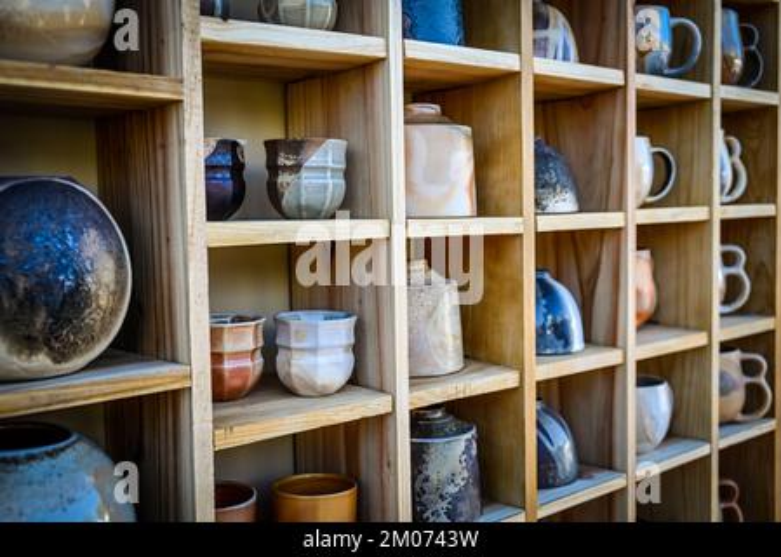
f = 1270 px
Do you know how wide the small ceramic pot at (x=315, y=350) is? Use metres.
About 0.08 m
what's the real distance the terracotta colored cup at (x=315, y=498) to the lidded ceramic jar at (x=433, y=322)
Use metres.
About 0.25 m
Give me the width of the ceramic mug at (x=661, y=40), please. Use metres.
About 0.10 m
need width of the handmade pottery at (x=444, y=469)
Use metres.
About 0.08 m
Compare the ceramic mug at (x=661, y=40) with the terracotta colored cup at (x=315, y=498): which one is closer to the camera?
The terracotta colored cup
